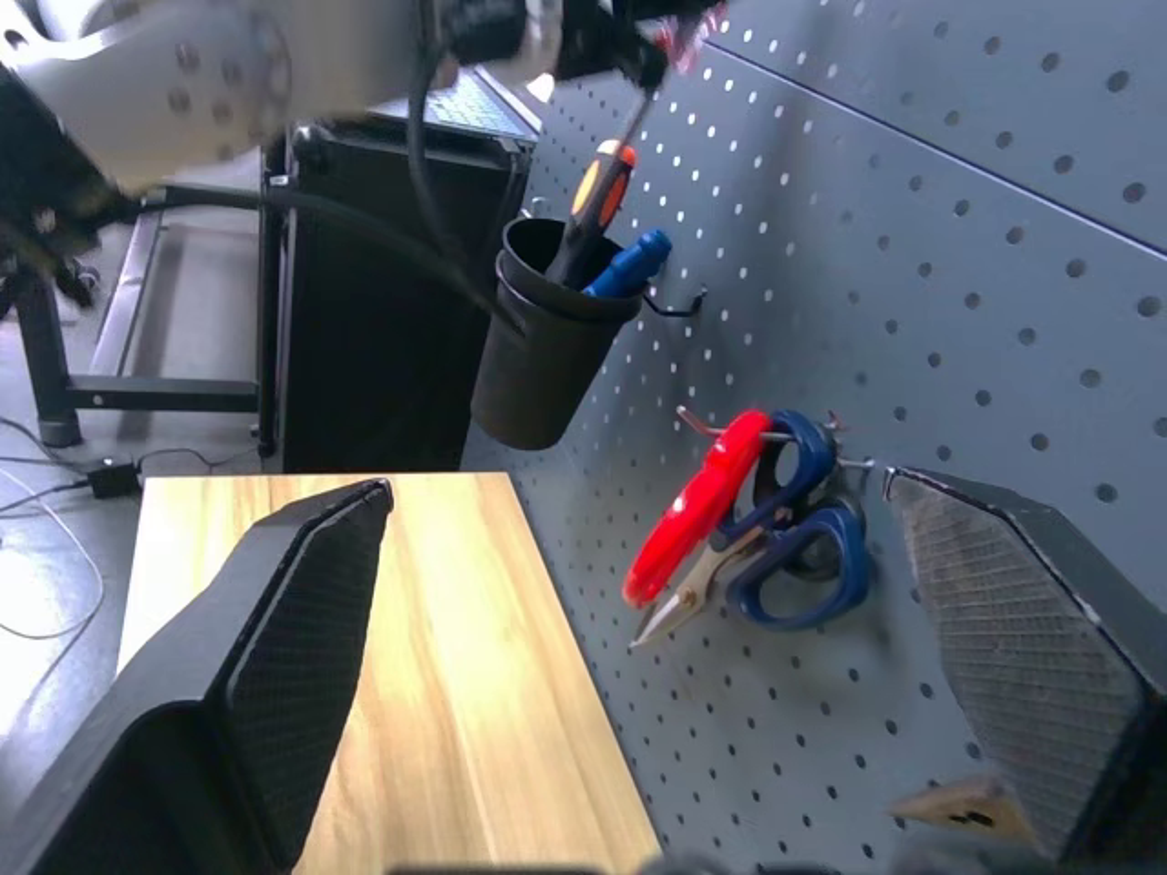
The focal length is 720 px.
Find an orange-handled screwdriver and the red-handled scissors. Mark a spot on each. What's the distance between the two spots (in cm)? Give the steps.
Orange-handled screwdriver: pixel (602, 192), depth ≈ 35.0 cm
Red-handled scissors: pixel (706, 500), depth ≈ 28.7 cm
Difference in the image plane ≈ 15.0 cm
Depth difference = 35.0 − 28.7 = 6.3 cm
Distance = √(difference in the image plane² + depth difference²) = √(15.0² + 6.3²) = 16.3 cm
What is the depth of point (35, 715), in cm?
108.2
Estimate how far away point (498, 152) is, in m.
0.71
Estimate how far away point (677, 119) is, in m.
0.41
